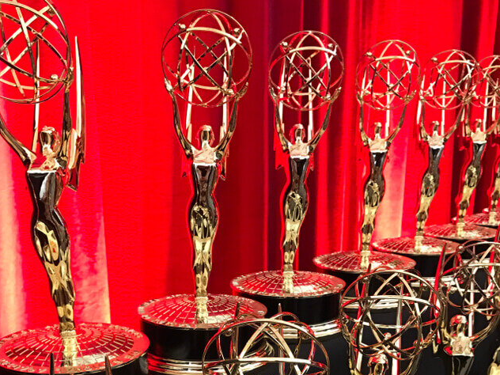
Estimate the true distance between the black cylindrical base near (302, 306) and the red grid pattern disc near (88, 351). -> roughly 304 mm
